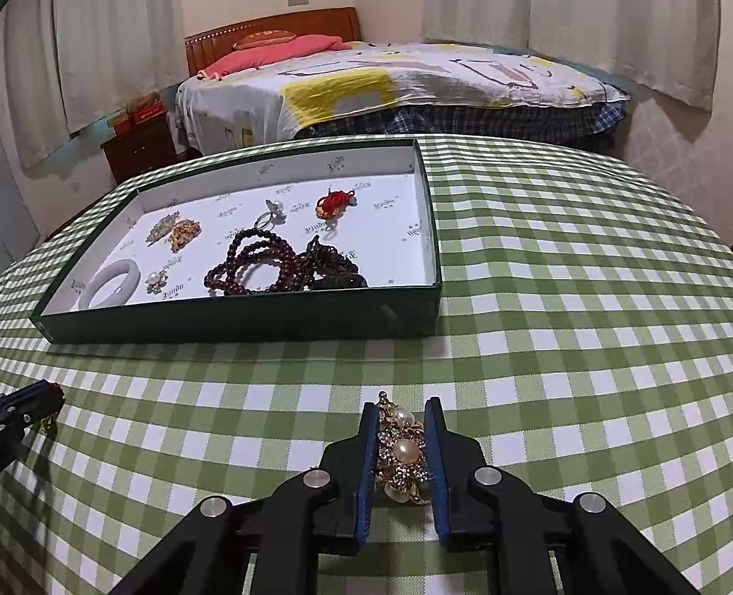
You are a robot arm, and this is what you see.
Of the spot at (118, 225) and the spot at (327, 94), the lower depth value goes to the spot at (118, 225).
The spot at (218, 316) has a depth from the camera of seven inches.
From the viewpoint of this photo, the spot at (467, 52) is forty-eight inches away.
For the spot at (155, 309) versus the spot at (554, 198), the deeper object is the spot at (554, 198).
